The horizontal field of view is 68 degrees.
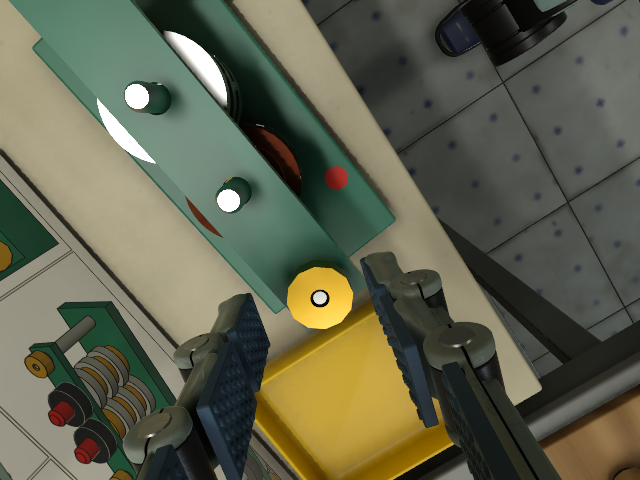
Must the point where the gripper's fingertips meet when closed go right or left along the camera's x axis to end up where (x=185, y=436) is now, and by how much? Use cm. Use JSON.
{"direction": "left", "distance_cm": 2.9}

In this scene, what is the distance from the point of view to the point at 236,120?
0.840 ft

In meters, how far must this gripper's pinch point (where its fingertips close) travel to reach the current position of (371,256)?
0.033

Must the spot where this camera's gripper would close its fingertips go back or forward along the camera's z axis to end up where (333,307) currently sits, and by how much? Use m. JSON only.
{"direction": "forward", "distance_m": 0.045}

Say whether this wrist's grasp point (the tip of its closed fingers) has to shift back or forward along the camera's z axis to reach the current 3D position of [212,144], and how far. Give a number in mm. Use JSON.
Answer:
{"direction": "forward", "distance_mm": 41}

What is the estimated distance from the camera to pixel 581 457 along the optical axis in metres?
0.351

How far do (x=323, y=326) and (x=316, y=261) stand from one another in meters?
0.030

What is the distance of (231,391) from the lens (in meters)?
0.133

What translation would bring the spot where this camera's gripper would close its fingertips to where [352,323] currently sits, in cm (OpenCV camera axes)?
(2.2, 2.3, 13.2)

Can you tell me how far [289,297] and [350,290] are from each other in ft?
0.090

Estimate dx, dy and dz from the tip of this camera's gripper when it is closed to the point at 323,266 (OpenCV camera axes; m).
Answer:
(0.003, -0.019, 0.042)

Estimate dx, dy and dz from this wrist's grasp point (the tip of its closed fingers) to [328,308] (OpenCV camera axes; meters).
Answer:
(0.006, 0.000, 0.045)

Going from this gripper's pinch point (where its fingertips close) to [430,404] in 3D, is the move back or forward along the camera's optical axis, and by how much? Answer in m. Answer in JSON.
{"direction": "back", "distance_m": 0.050}

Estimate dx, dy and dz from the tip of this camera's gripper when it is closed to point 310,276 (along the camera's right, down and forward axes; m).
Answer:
(-0.002, -0.014, 0.041)

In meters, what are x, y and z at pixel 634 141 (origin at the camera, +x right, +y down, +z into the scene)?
(0.734, -0.230, 1.104)

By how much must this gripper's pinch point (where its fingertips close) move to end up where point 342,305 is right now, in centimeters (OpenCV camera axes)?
(1.2, -0.1, 4.5)

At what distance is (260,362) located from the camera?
0.169 m

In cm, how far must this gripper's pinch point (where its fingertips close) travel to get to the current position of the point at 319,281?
4.3

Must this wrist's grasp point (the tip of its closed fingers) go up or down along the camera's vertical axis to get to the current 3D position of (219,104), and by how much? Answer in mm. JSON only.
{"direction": "up", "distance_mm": 90}

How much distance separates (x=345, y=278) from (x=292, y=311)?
0.028m
